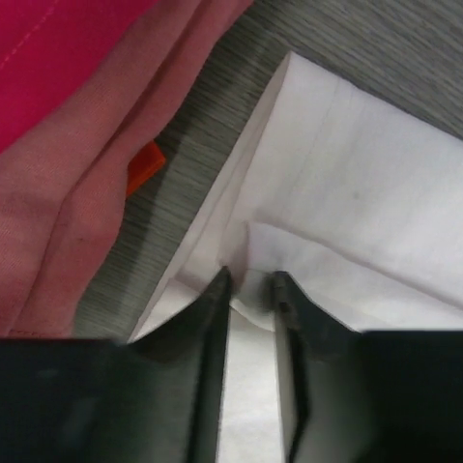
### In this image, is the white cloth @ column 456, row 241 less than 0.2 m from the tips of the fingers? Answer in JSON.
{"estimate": true}

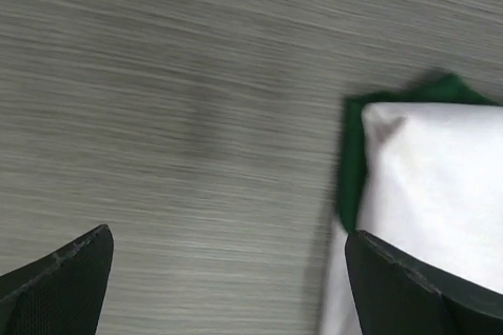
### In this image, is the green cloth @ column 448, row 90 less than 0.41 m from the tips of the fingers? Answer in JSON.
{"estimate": true}

